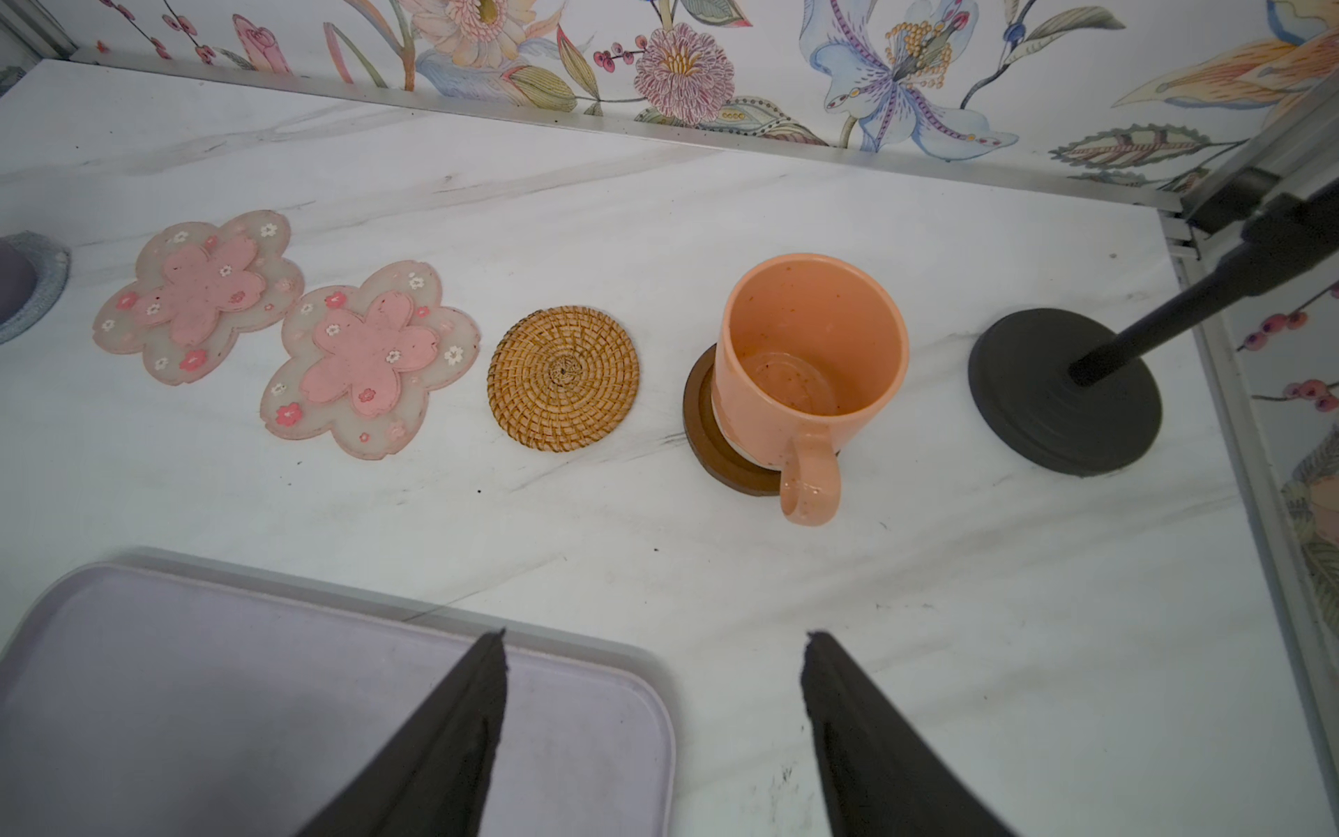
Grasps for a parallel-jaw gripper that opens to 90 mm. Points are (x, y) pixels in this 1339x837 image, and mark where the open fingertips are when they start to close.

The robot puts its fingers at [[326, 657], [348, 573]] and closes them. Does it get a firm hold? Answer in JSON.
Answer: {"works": true}

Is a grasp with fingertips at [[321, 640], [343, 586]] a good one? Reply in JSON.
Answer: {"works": true}

